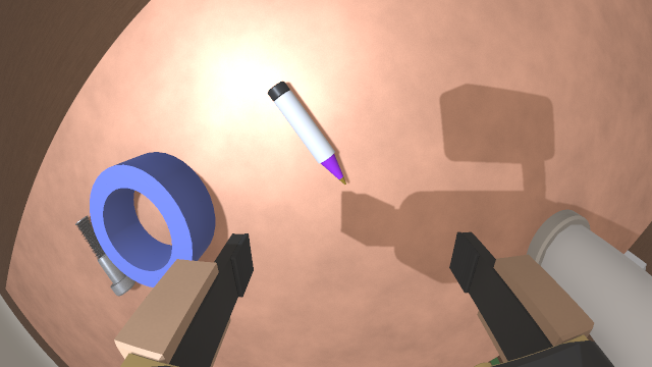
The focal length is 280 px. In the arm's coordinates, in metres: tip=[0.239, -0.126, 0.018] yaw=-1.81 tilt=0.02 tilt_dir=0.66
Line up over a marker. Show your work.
Marker: pixel (306, 128)
Spot straight below the gripper: (345, 176)
Gap right in the image ≈ -0.029 m
Gap up in the image ≈ 0.039 m
Image right, in the arm's axes = (cos(yaw), sin(yaw)) = (cos(-1.81), sin(-1.81)) = (-0.237, -0.972)
Image up, in the arm's axes = (-sin(yaw), cos(yaw)) = (0.972, -0.237)
Move = gap right × image right + gap up × image up = -0.029 × (-0.237, -0.972) + 0.039 × (0.972, -0.237) = (0.045, 0.019) m
New position = tip + move = (0.239, -0.126) + (0.045, 0.019) = (0.284, -0.107) m
Distance to move = √(0.045² + 0.019²) = 0.049 m
Lined up before moving (within 0.02 m)? 0.049 ≥ 0.02, so no
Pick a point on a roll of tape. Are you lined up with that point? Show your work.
Roll of tape: pixel (172, 200)
Spot straight below the gripper: (345, 176)
Gap right in the image ≈ -0.124 m
Gap up in the image ≈ -0.005 m
Image right, in the arm's axes = (cos(yaw), sin(yaw)) = (cos(-1.81), sin(-1.81)) = (-0.237, -0.972)
Image up, in the arm's axes = (-sin(yaw), cos(yaw)) = (0.972, -0.237)
Move = gap right × image right + gap up × image up = -0.124 × (-0.237, -0.972) + (-0.005) × (0.972, -0.237) = (0.025, 0.122) m
New position = tip + move = (0.239, -0.126) + (0.025, 0.122) = (0.264, -0.004) m
Distance to move = √(0.025² + 0.122²) = 0.125 m
Lined up (within 0.02 m)? 0.125 ≥ 0.02, so no
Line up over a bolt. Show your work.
Bolt: pixel (111, 270)
Spot straight below the gripper: (345, 176)
Gap right in the image ≈ -0.252 m
Gap up in the image ≈ -0.102 m
Image right, in the arm's axes = (cos(yaw), sin(yaw)) = (cos(-1.81), sin(-1.81)) = (-0.237, -0.972)
Image up, in the arm's axes = (-sin(yaw), cos(yaw)) = (0.972, -0.237)
Move = gap right × image right + gap up × image up = -0.252 × (-0.237, -0.972) + (-0.102) × (0.972, -0.237) = (-0.039, 0.269) m
New position = tip + move = (0.239, -0.126) + (-0.039, 0.269) = (0.200, 0.143) m
Distance to move = √((-0.039)² + 0.269²) = 0.272 m
Lined up before moving (within 0.02 m)? 0.272 ≥ 0.02, so no
